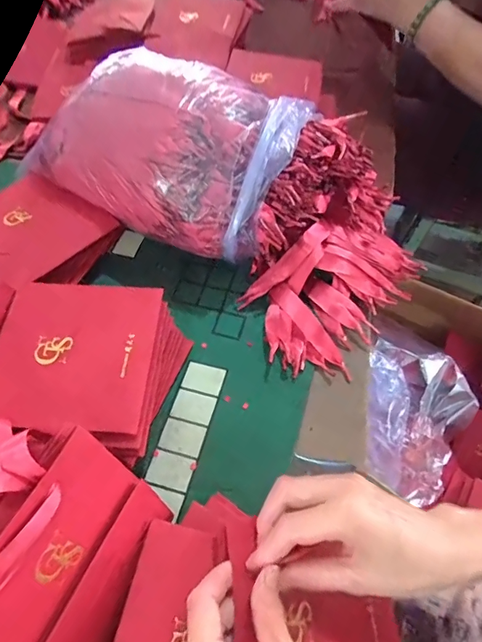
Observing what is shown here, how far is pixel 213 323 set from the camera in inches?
18.17

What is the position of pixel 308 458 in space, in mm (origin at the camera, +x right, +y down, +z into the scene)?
(63, 128, 398)

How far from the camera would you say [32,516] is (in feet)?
0.85

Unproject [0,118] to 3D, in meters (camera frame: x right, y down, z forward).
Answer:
(-0.376, -0.316, 0.670)

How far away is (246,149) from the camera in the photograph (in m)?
0.42

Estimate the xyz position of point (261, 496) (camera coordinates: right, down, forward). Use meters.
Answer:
(0.018, 0.156, 0.381)

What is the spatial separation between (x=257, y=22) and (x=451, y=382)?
3.055 feet

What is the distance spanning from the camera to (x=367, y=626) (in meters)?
0.32

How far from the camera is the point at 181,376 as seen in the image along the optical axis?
0.44 metres

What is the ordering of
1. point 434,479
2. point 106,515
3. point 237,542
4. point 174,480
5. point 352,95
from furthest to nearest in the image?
point 352,95
point 434,479
point 174,480
point 237,542
point 106,515

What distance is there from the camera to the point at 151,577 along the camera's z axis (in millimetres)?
312

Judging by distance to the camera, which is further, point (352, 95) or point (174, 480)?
point (352, 95)

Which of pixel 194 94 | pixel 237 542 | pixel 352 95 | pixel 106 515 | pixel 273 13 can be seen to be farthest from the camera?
pixel 273 13

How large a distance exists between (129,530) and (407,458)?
574mm

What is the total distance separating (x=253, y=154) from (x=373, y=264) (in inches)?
7.07

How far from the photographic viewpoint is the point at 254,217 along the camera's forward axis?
43.5 centimetres

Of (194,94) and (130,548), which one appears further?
(194,94)

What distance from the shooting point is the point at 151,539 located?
1.060ft

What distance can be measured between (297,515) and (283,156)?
321 mm

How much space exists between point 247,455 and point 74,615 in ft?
0.59

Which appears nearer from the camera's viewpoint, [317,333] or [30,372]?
[30,372]

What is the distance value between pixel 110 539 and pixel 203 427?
5.10 inches

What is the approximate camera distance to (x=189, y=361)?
1.455 feet
